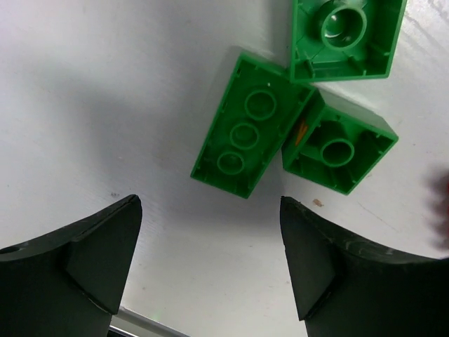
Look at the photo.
(1) How much further along its pointing direction must the tool tip go to reach the level of the green brick at pixel (261, 107)?
Solution: 1.2 centimetres
(2) how far do I still have to push forward to be even with the green lego at pixel (344, 38)
Solution: 1.5 centimetres
(3) hmm, the green brick at pixel (261, 107)... left of my hand or right?
Solution: right
(4) In image terms, is the green lego at pixel (344, 38) left of the end effector? (yes/no)
Solution: no
